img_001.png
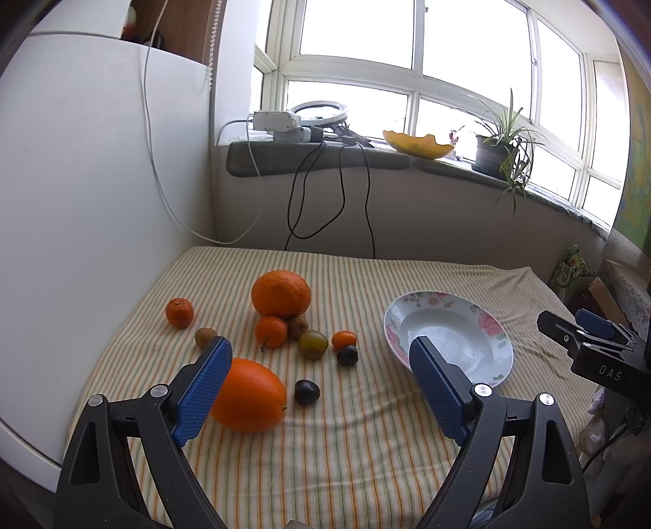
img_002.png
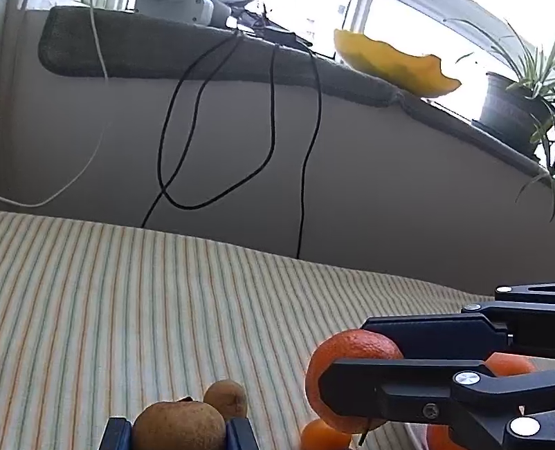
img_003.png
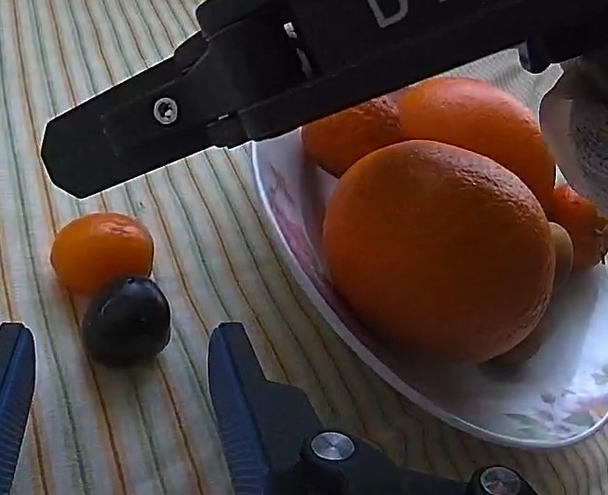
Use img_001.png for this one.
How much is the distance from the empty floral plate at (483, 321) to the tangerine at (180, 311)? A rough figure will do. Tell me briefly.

Close to 16 inches.

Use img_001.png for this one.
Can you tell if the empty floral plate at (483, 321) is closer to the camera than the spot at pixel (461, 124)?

yes

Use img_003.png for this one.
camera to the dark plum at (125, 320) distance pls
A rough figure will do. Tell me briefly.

About 5 inches from the camera.

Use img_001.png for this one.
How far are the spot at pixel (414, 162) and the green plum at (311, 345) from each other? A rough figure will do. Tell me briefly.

Approximately 18 inches.

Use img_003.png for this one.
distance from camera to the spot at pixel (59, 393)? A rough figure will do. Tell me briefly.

Its depth is about 5 inches.

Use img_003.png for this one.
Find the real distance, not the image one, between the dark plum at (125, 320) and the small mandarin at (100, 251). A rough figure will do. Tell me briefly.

Approximately 1 inch.

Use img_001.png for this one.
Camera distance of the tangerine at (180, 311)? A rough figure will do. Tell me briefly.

11 inches from the camera.

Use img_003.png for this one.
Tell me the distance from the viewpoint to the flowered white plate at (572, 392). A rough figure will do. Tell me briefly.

Estimated at 7 inches.

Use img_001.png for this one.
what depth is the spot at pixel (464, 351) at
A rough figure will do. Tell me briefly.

The depth is 11 inches.

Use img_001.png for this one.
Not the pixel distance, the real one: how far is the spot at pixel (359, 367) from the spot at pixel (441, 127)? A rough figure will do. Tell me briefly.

Estimated: 54 inches.

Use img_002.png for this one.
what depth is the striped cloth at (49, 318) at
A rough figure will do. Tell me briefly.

9 inches, roughly.

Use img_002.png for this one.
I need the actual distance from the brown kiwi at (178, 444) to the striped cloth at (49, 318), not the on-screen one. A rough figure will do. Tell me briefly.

That's roughly 7 inches.

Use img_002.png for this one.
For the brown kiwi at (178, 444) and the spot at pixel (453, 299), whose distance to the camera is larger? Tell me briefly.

It would be the spot at pixel (453, 299).

